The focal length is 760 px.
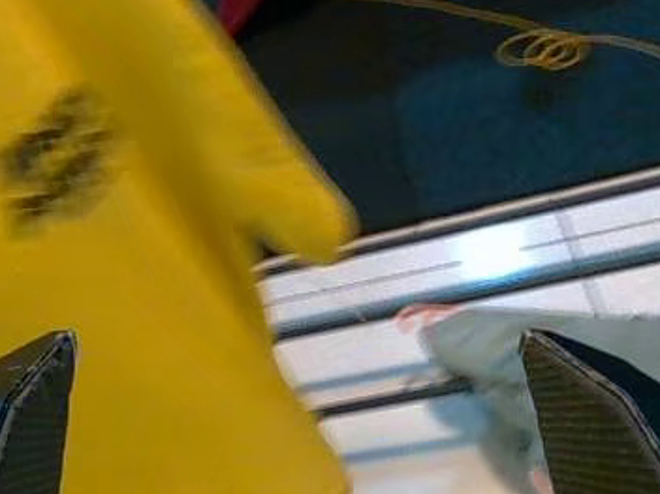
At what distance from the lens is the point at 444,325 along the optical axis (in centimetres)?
84.8

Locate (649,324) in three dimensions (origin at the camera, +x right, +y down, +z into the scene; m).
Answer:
(0.313, 0.077, 0.802)

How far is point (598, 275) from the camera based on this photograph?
0.99 metres

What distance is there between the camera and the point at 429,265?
1.11m

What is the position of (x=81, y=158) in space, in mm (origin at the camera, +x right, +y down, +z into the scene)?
(-98, -35, 292)

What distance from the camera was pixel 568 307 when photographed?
97.9 centimetres

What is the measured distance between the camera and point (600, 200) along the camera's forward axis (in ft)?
3.55

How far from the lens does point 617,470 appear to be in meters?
0.09

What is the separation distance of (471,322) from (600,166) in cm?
40.1

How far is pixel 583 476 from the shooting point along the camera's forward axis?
0.333ft

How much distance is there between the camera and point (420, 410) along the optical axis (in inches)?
38.28

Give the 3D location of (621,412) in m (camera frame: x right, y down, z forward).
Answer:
(0.033, 0.019, 0.093)

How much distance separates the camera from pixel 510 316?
84.4 centimetres
